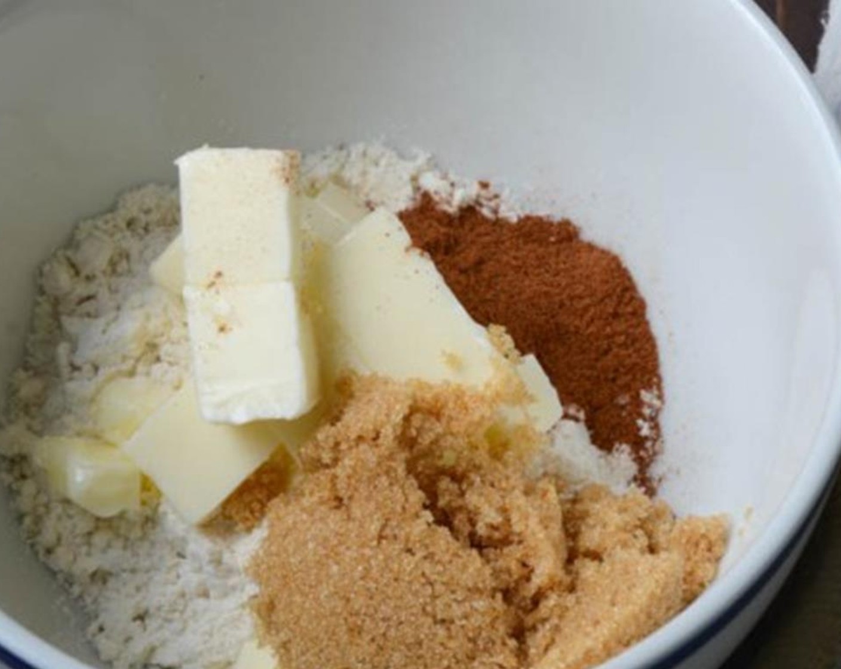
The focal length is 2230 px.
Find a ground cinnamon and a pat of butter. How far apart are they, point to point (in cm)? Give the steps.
Ground cinnamon: pixel (556, 313), depth: about 30.2 cm
Pat of butter: pixel (245, 284), depth: about 28.1 cm
Difference across the image: about 4.1 cm
Depth difference = 30.2 - 28.1 = 2.1 cm
Distance = sqrt(difference across the image^2 + depth difference^2) = sqrt(4.1^2 + 2.1^2) = 4.6 cm
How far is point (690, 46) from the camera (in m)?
0.290
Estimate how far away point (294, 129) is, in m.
0.321
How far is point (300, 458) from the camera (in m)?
0.277
